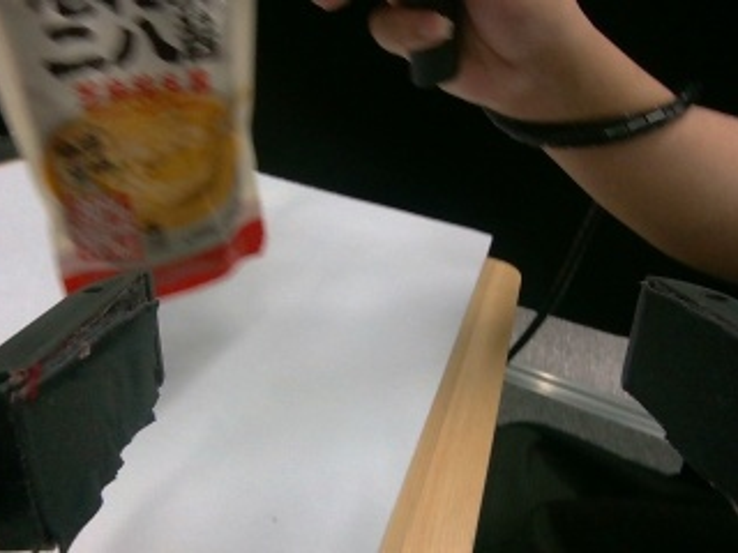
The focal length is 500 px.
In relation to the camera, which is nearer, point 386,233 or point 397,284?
point 397,284

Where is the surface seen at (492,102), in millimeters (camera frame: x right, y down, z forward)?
(67, -94, 275)

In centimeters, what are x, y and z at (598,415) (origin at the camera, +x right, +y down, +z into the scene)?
(56.3, 34.4, 125.4)

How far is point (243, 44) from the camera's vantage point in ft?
0.620

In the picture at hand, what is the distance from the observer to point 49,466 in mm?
60

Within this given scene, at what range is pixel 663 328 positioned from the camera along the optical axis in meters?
0.088

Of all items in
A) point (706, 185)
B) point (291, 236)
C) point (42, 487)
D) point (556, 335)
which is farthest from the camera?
point (556, 335)

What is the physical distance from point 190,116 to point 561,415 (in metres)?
1.246

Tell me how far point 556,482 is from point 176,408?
24.6cm

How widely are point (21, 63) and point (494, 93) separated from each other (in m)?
0.212

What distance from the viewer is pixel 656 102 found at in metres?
0.277

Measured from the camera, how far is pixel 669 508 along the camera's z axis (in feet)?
0.846

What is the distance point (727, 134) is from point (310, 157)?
3.497 ft

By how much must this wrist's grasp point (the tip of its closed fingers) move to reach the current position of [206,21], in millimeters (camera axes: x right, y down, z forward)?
(-62, -98, 60)

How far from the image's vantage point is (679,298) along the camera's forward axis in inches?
3.38

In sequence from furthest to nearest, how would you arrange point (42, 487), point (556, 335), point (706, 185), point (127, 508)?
1. point (556, 335)
2. point (706, 185)
3. point (127, 508)
4. point (42, 487)

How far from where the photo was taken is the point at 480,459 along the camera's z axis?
31.0 cm

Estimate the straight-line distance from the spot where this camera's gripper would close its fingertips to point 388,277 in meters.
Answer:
0.327

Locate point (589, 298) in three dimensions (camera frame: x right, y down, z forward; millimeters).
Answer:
(546, 55, 1269)

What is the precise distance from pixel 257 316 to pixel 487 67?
0.223 metres

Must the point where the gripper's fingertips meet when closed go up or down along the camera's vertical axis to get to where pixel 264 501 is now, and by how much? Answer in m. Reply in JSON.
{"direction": "down", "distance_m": 0.101}

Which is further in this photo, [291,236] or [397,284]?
[291,236]

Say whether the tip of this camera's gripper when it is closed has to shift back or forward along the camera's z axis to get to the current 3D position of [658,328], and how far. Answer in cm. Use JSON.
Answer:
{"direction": "back", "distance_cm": 2.5}

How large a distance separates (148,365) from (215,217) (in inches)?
5.29

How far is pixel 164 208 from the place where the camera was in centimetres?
19.5

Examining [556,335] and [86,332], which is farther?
[556,335]

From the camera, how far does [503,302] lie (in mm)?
474
